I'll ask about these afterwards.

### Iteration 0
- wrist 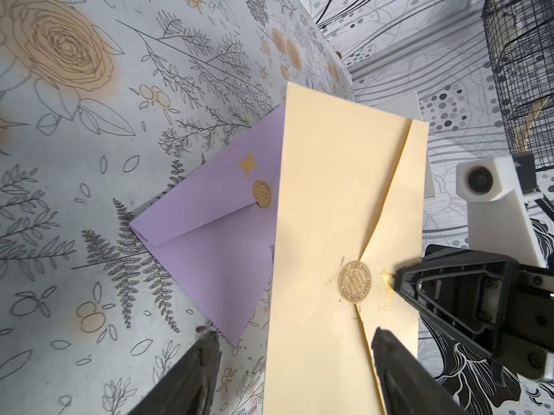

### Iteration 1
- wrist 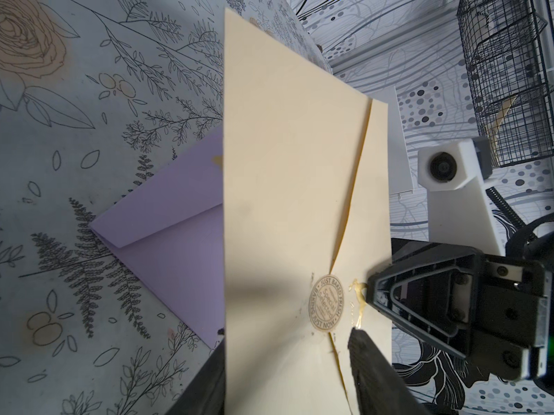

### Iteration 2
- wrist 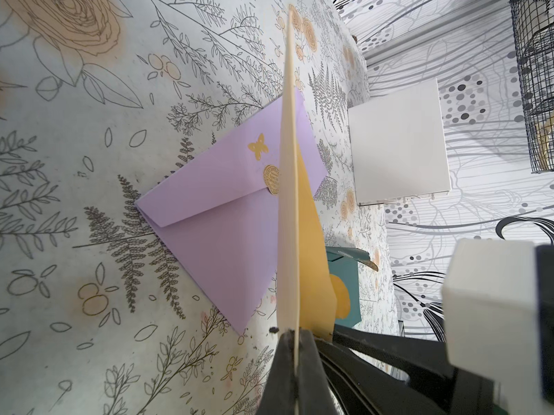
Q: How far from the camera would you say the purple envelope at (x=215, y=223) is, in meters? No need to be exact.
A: 0.16 meters
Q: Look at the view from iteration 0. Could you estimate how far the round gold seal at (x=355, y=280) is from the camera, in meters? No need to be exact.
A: 0.15 meters
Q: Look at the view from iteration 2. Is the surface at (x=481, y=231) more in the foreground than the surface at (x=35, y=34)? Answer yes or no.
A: no
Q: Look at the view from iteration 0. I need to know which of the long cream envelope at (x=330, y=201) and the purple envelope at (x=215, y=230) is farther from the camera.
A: the purple envelope
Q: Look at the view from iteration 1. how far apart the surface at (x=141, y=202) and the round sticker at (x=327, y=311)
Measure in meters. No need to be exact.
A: 0.12 meters
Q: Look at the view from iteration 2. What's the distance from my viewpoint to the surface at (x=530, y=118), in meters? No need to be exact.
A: 0.48 meters
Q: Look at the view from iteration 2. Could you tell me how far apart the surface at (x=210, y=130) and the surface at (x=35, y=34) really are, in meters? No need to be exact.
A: 0.08 meters
